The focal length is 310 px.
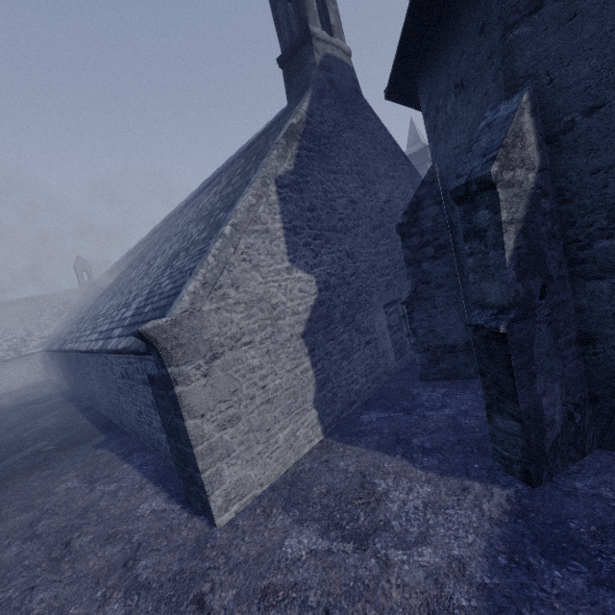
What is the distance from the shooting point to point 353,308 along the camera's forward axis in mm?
7922

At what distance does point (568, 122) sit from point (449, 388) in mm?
5520

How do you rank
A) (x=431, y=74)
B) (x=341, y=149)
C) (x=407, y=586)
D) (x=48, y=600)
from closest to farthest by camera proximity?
(x=407, y=586) < (x=48, y=600) < (x=431, y=74) < (x=341, y=149)

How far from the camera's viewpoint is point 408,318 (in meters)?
7.93

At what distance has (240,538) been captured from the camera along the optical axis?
4441 millimetres

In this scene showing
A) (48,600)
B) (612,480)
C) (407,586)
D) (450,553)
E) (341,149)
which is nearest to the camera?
(407,586)

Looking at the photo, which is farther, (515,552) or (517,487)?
(517,487)

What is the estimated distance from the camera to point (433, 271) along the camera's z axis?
744 cm

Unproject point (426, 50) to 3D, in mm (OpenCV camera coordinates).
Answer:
(2420, -5241, 6270)

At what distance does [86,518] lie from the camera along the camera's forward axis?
5871mm

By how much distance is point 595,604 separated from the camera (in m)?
2.71

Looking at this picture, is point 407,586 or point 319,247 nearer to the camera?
point 407,586

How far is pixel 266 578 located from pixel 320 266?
5495 mm

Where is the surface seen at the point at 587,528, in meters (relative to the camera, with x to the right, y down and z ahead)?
(3.07, 2.42, 3.37)

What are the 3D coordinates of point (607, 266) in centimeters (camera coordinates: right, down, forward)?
(380, -52, 389)

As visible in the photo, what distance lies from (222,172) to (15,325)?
3414 cm

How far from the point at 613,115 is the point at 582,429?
4.00 m

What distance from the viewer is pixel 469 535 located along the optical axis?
11.9 ft

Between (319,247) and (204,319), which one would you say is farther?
(319,247)

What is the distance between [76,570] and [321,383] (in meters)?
4.89

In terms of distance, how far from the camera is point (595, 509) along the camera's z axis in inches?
140

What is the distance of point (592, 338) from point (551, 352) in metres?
0.65

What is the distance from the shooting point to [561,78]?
3764mm
